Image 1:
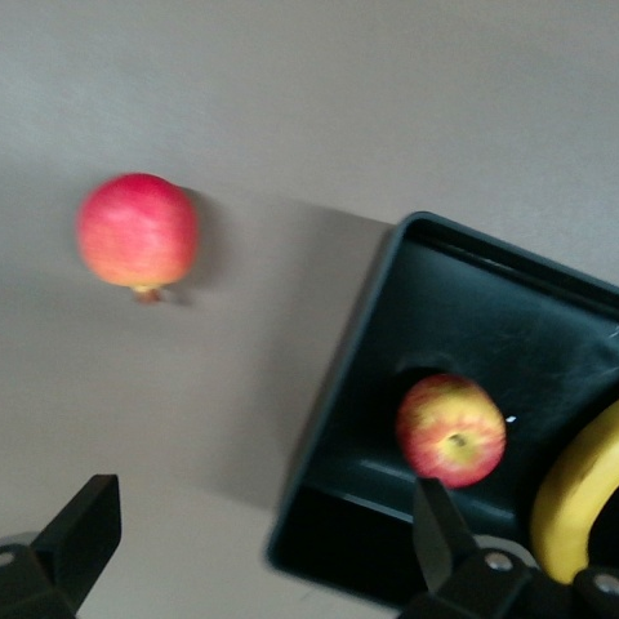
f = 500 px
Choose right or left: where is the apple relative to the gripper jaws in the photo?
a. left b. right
b. right

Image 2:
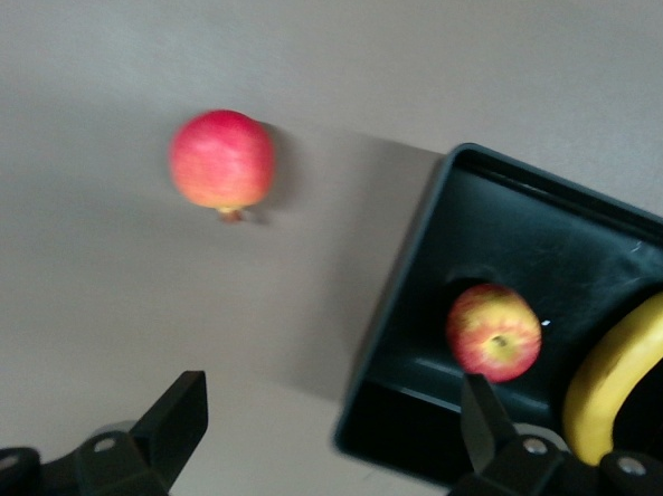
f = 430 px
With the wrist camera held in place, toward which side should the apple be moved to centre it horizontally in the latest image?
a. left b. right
a. left

